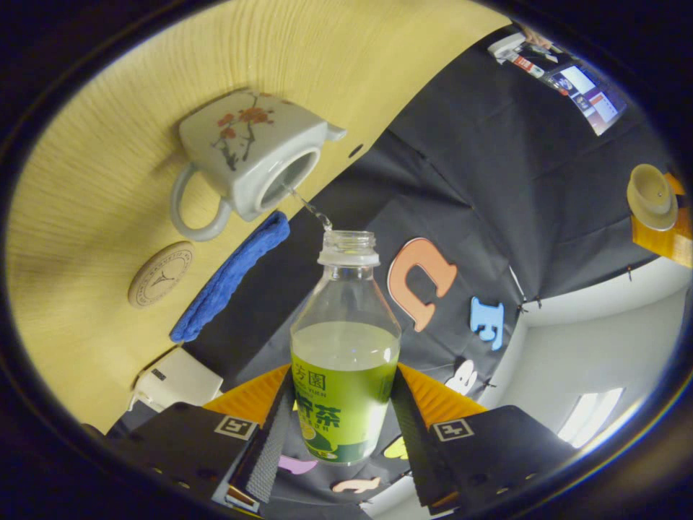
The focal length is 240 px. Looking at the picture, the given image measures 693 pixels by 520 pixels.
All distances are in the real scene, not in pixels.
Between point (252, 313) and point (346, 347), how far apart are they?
0.57m

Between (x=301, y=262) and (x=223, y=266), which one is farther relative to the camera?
(x=301, y=262)

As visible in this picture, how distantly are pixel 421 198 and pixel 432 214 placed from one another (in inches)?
3.58

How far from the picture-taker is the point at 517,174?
69.8cm

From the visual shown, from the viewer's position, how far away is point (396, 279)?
2.639ft

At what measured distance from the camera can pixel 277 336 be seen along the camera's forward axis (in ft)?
1.99

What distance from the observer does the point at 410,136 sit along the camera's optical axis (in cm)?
88.8

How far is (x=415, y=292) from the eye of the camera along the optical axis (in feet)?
2.74

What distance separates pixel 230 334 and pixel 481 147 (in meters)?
1.15

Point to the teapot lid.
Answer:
(650,191)

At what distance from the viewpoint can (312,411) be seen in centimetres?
10.1

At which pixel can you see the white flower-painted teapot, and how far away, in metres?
[245,155], 0.084 metres

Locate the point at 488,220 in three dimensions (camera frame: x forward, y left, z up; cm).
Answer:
(103.1, -73.9, 23.8)

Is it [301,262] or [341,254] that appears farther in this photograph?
[301,262]

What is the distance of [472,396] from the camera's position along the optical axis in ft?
3.10

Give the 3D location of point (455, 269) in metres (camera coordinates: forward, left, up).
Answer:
(0.952, -0.488, -0.047)

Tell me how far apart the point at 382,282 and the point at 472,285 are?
0.54 metres

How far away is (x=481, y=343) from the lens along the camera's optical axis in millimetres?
1002

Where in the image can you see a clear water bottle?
(346, 339)

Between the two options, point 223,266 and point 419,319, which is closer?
point 223,266

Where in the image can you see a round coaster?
(160, 274)
